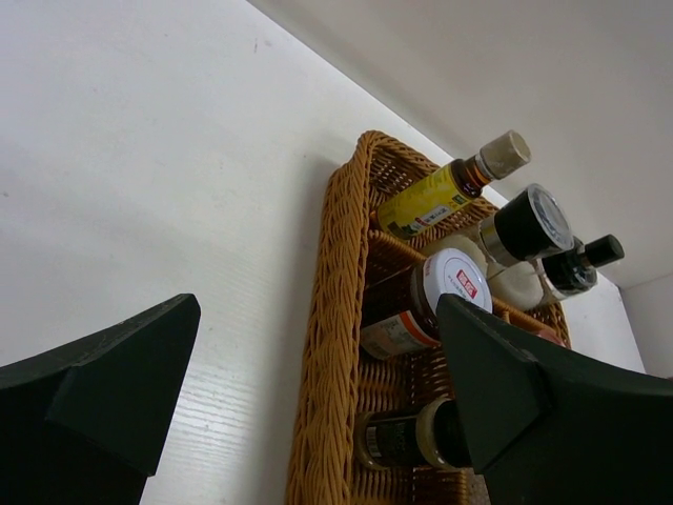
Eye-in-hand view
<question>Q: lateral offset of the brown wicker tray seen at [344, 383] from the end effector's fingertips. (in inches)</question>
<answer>0.5 to the right</answer>
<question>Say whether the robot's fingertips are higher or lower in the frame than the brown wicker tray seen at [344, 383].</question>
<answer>higher</answer>
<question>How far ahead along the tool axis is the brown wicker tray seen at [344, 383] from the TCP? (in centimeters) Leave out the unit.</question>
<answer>1.5</answer>
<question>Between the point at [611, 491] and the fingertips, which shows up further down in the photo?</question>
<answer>the point at [611, 491]</answer>
